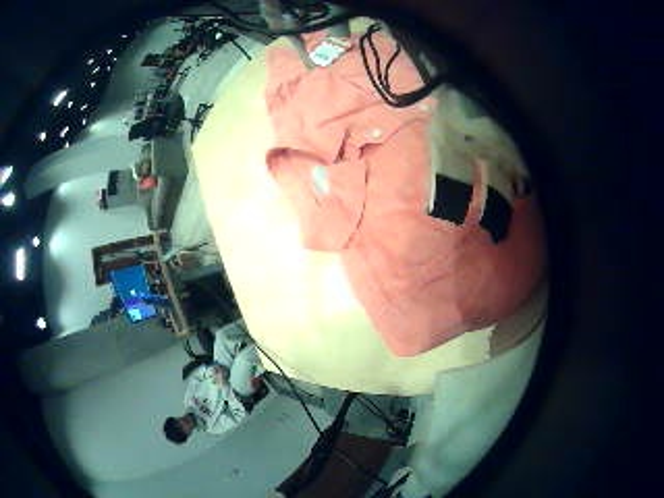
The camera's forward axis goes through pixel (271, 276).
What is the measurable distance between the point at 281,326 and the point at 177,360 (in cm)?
219.8

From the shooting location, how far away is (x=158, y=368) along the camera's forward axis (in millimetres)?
1568

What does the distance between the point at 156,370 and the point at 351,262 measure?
245.1cm

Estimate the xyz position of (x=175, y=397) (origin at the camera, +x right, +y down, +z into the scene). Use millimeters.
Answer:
(-1159, 1467, 1364)

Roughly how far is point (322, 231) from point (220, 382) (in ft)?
4.333

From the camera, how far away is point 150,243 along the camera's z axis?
329.6 cm

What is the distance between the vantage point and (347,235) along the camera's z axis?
6.51 inches

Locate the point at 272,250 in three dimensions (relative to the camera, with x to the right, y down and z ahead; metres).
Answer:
(0.003, -0.047, 0.274)

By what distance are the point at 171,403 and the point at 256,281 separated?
2125mm

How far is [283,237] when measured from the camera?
25.1 cm

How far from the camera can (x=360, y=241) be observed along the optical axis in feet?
0.534

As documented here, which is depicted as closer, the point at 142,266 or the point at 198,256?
the point at 142,266

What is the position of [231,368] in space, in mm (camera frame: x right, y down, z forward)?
(-294, 679, 1017)

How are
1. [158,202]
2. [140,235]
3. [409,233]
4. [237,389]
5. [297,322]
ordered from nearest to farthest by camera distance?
[409,233] → [297,322] → [237,389] → [158,202] → [140,235]

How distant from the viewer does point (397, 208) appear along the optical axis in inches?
4.76

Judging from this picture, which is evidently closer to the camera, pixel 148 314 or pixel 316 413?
pixel 316 413

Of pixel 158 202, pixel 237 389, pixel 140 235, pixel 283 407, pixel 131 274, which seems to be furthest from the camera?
pixel 140 235

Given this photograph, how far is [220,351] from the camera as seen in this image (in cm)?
108.9

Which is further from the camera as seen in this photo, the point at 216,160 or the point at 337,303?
the point at 216,160

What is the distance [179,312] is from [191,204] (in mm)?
2079

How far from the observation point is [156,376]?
4.837 feet

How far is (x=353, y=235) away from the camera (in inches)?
6.55

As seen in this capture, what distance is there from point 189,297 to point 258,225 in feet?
6.342
